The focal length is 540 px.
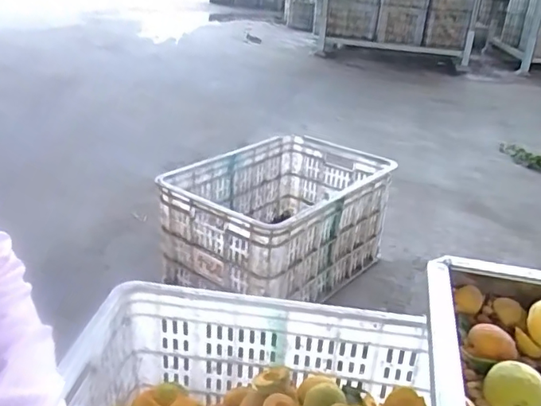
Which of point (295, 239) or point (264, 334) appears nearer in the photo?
point (264, 334)

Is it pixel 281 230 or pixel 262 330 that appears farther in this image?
pixel 281 230

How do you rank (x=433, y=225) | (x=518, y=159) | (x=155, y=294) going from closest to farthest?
(x=155, y=294)
(x=433, y=225)
(x=518, y=159)

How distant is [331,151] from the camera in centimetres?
154.8

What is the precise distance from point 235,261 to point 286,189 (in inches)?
22.06

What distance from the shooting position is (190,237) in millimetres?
1228

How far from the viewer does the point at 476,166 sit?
8.036 ft

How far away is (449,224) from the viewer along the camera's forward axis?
183.5 cm

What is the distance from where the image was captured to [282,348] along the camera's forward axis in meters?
0.848

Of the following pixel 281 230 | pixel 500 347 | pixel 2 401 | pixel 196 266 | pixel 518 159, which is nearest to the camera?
pixel 2 401

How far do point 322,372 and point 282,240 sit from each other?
0.971 ft

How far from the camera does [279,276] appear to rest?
1.114 m

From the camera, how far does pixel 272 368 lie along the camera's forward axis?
0.862m

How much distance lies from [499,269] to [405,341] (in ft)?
0.855

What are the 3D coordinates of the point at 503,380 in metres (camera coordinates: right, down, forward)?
(0.200, 0.153, 0.459)

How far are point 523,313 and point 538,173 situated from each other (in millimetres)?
1898

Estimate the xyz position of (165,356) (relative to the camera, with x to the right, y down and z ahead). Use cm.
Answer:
(-17.5, 25.4, 88.9)

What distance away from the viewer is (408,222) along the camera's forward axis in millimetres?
1767

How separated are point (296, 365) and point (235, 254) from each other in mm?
333

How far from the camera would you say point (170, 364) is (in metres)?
0.894

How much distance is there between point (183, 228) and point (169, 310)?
1.331 ft

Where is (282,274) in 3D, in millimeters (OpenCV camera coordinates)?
(26, 149, 1121)
